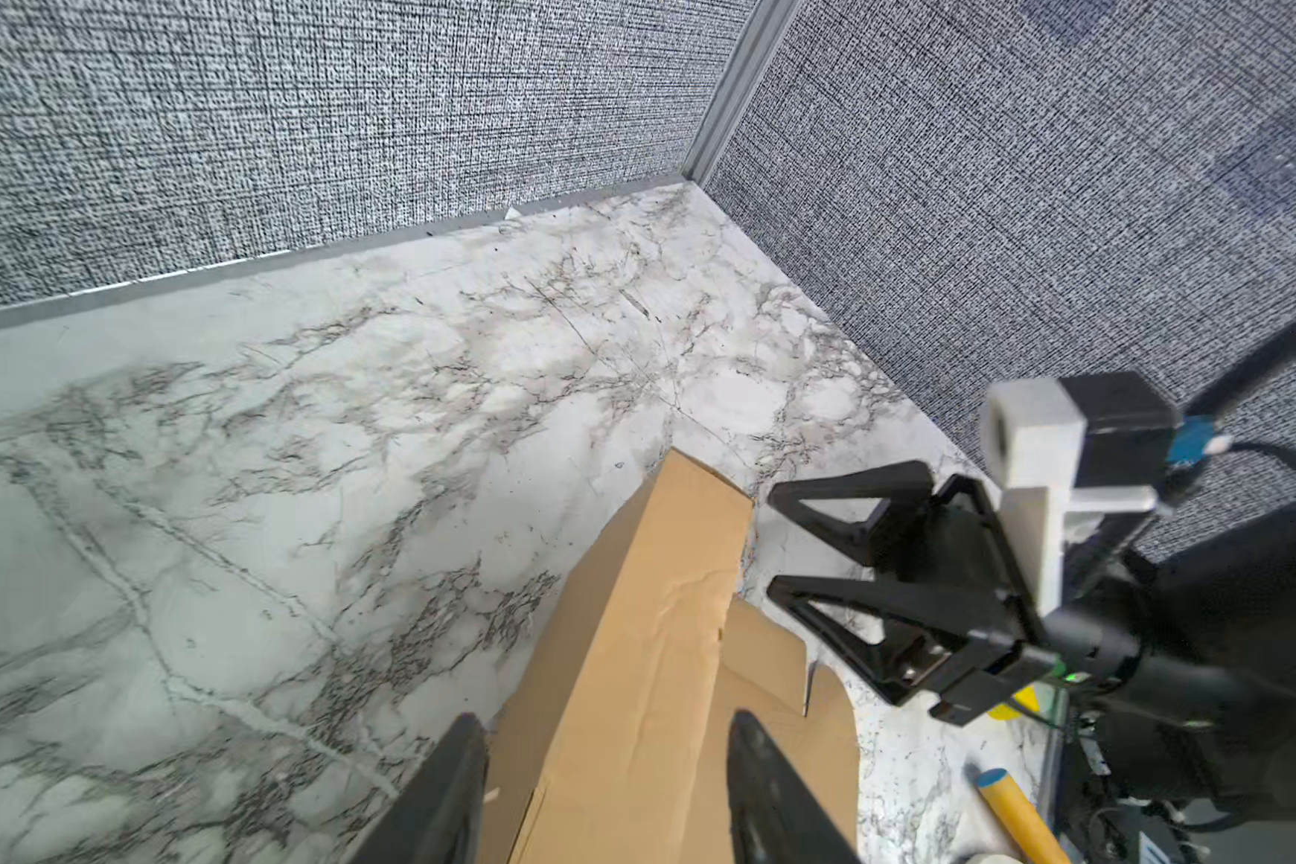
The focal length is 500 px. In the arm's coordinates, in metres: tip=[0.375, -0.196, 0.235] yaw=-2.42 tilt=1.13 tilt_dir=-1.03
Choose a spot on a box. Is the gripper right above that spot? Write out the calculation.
Box: at (604, 810)
Where the gripper would land: (443, 810)
Gap right in the image ≈ 0.030 m
Gap up in the image ≈ -0.007 m
Image right, in the arm's axes = (cos(yaw), sin(yaw)) = (cos(-2.42), sin(-2.42)) = (-0.751, -0.661)
Image up, in the arm's axes = (-sin(yaw), cos(yaw)) = (0.661, -0.751)
Move = gap right · image right + gap up · image up = 0.030 · (-0.751, -0.661) + (-0.007) · (0.661, -0.751) = (-0.027, -0.015) m
Goal = tip + move = (0.375, -0.196) + (-0.027, -0.015) = (0.348, -0.211) m
Distance to move = √((-0.027)² + (-0.015)²) = 0.031 m
Lined up (within 0.02 m)? 0.031 ≥ 0.02, so no
